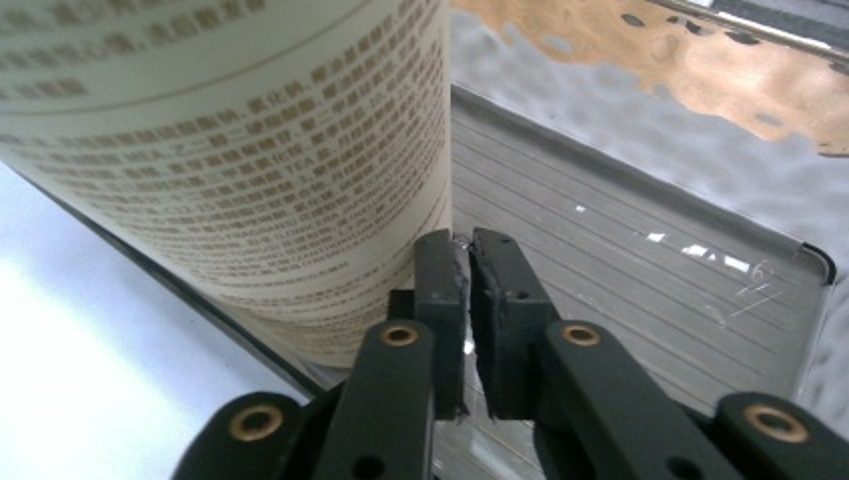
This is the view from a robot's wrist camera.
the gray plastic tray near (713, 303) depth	6.5 in
